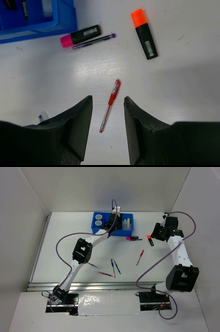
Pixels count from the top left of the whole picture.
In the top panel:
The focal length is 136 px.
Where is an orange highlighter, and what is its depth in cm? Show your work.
Pixel: (144, 34)
Edges: (136, 10), (152, 58)
Apparent span = sqrt((152 - 136)^2 + (58 - 10)^2) = 51 px
Real span: about 10.5 cm
Distance from the camera = focal length * real span / apparent span = 136 * 10.5 / 51 = 28.0 cm
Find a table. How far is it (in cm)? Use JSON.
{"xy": [108, 97], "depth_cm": 34.0}
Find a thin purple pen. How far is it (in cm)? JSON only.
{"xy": [94, 40], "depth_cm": 32.0}
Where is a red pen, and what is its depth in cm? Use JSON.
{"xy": [110, 104], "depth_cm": 33.6}
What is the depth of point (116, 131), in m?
0.349
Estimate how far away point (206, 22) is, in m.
0.260
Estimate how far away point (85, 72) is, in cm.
34.6
